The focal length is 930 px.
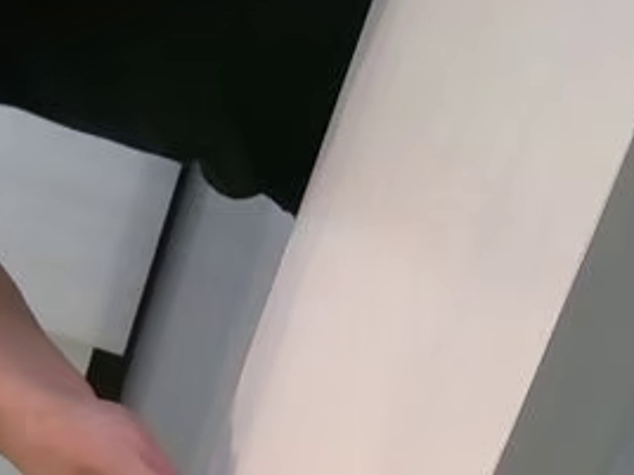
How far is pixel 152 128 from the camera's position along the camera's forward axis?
1.917ft

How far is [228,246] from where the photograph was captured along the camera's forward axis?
1269 mm

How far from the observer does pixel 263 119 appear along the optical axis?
566mm

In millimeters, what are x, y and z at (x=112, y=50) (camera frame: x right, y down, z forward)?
(-114, -102, 535)

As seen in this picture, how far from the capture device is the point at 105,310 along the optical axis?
4.126 ft

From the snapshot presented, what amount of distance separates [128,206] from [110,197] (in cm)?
2.8

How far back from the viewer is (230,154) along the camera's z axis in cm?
59.2

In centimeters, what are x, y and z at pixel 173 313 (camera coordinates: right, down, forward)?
(-19.6, 10.5, 127.2)

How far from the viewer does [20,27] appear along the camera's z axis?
20.79 inches

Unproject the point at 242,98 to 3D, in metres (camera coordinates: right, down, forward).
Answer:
(-0.043, -0.079, 0.555)

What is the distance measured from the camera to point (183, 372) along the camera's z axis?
127.8 centimetres

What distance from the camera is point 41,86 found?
0.564 metres

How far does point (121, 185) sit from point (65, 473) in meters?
0.857

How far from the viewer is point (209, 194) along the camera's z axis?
4.143 ft
